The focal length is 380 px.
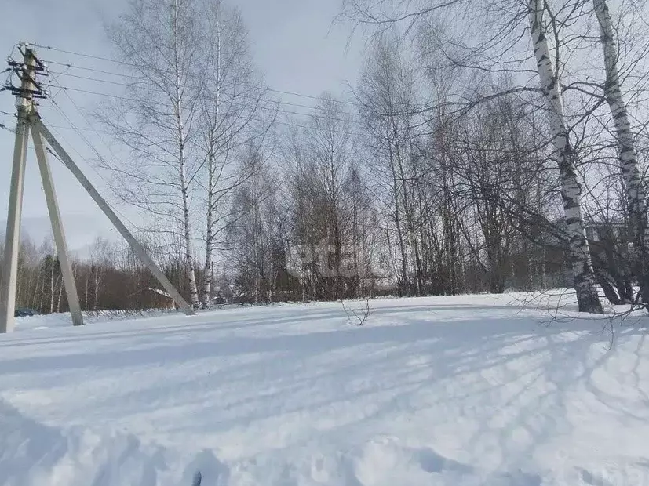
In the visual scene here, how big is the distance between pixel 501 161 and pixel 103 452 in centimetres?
589

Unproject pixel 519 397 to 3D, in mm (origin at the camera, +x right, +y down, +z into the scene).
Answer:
(1622, 1280, 3020)

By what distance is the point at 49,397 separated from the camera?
3.19 meters

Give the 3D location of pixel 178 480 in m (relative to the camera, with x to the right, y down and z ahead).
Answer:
(-0.87, 1.43, 2.31)

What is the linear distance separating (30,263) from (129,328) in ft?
147

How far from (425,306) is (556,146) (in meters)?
3.13

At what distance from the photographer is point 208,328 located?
486cm

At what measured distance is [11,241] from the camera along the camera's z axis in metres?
7.61

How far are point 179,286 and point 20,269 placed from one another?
24.4 meters

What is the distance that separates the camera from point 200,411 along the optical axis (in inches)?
117

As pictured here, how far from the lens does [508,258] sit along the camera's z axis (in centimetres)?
1451

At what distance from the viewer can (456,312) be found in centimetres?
518

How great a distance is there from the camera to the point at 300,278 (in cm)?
1951

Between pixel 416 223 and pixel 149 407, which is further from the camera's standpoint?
pixel 416 223

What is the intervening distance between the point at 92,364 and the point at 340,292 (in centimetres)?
1350

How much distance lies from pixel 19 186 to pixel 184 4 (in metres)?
8.03

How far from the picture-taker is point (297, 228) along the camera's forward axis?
20.2 metres

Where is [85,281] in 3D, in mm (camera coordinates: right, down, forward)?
(-21234, 3563, 35910)

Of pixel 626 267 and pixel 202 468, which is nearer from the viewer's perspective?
pixel 202 468

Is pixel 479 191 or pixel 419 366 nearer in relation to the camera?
pixel 419 366

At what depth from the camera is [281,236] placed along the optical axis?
21.8 metres

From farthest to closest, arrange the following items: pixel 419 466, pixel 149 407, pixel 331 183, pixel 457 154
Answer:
pixel 331 183
pixel 457 154
pixel 149 407
pixel 419 466

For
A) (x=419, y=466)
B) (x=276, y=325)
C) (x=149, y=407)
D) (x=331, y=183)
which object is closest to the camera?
(x=419, y=466)
